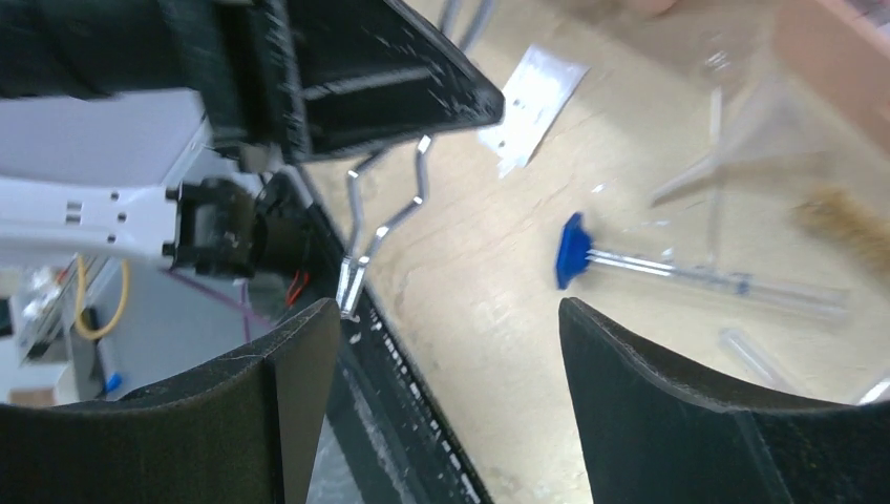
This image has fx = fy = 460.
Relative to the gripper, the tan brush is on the right.
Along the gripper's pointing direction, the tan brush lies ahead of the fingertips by 11 centimeters.
